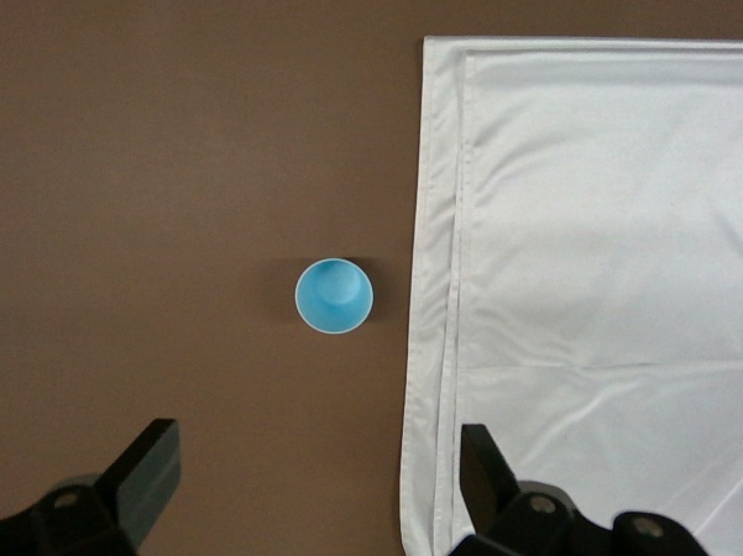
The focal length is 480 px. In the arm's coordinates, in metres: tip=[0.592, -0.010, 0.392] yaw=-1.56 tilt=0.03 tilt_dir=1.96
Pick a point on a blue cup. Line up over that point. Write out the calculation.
Blue cup: pixel (334, 295)
Where the gripper would land: (352, 285)
Gap right in the image ≈ -0.020 m
Gap up in the image ≈ -0.012 m
Image right, in the arm's axes = (cos(yaw), sin(yaw)) = (cos(-1.56), sin(-1.56)) = (0.011, -1.000)
Image up, in the arm's axes = (-sin(yaw), cos(yaw)) = (1.000, 0.011)
Move = gap right × image right + gap up × image up = -0.020 × (0.011, -1.000) + (-0.012) × (1.000, 0.011) = (-0.012, 0.020) m
Target = tip + move = (0.592, -0.010) + (-0.012, 0.020) = (0.580, 0.010) m
Distance to move = √((-0.012)² + 0.020²) = 0.023 m
Already lined up (within 0.02 m)? 0.023 ≥ 0.02, so no
